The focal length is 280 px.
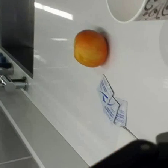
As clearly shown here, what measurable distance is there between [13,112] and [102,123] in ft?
1.575

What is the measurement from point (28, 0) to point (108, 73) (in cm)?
57.1

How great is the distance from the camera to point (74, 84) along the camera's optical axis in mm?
769

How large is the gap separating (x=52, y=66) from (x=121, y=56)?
382 millimetres

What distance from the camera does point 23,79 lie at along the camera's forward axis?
3.866 feet

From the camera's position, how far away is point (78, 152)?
2.599ft

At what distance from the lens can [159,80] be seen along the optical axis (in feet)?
1.507

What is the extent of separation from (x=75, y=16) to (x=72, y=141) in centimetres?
35.3

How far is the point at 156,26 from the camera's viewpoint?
0.454m

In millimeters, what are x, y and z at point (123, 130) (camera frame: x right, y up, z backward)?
(83, -98, -573)

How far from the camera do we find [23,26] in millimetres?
1145

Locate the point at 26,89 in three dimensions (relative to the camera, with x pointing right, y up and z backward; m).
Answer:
(-0.228, -0.024, -1.184)

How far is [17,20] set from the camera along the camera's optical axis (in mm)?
1212

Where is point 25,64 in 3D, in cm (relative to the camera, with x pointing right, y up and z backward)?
(-22.6, 7.6, -116.6)

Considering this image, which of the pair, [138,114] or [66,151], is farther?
[66,151]

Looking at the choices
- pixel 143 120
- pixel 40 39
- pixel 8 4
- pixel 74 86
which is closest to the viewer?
pixel 143 120

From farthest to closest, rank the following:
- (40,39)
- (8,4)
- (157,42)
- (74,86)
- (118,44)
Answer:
(8,4) > (40,39) > (74,86) > (118,44) > (157,42)

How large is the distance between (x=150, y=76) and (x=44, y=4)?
1.790ft

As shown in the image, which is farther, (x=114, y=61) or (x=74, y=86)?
(x=74, y=86)

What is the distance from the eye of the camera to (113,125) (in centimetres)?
61.1

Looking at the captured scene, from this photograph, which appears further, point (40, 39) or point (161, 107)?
point (40, 39)

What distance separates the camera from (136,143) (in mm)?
119

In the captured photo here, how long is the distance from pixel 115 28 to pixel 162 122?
220 mm
